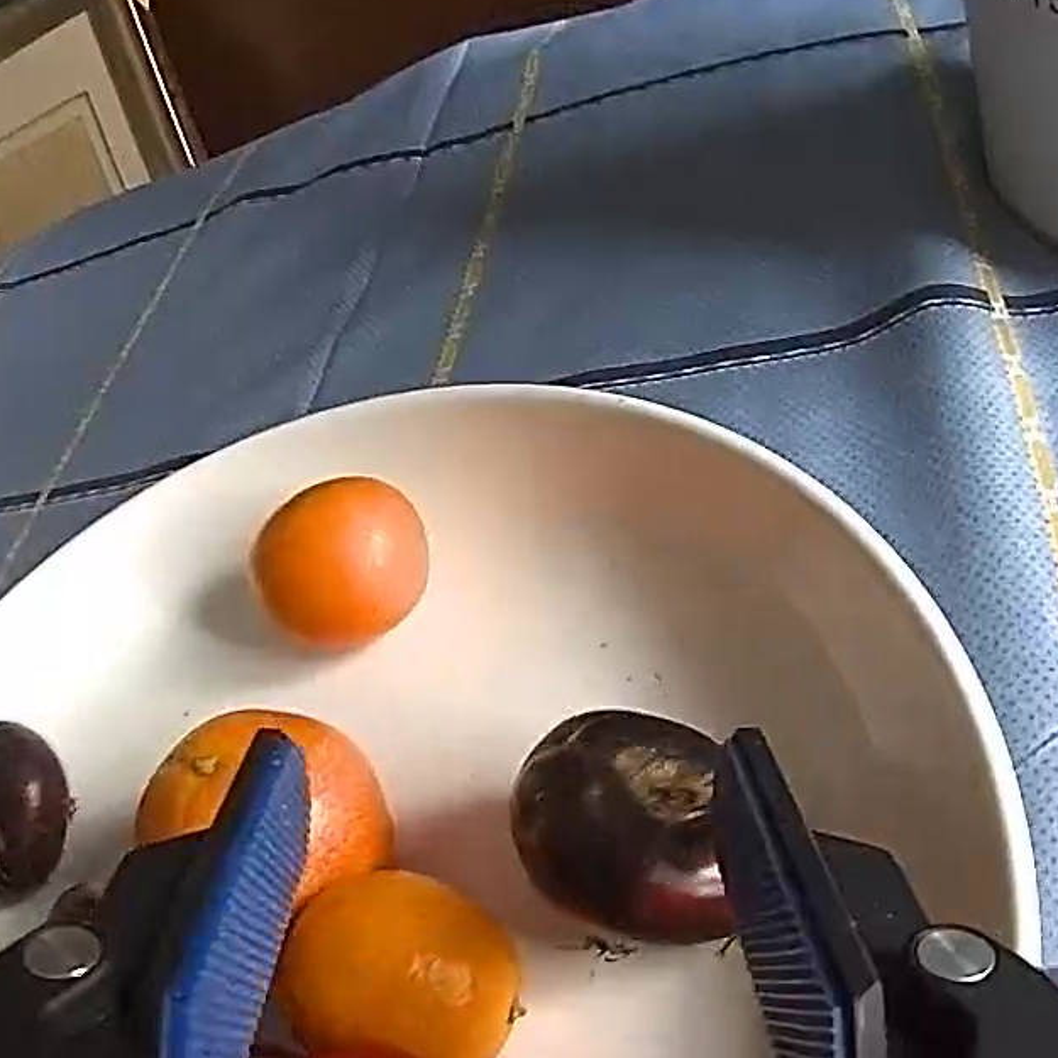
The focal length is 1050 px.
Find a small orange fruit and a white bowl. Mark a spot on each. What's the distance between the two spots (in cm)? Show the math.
Small orange fruit: at (342, 556), depth: about 21.4 cm
White bowl: at (615, 549), depth: about 21.0 cm
Offset across the image: about 5.6 cm
Depth offset = 21.4 - 21.0 = 0.4 cm
Straight-line distance = sqrt(offset across the image^2 + depth offset^2) = sqrt(5.6^2 + 0.4^2) = 5.6 cm
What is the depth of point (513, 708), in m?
0.205
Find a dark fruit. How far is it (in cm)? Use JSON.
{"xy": [615, 793], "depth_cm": 15.4}
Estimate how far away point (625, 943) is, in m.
0.164
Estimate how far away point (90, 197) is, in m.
1.091
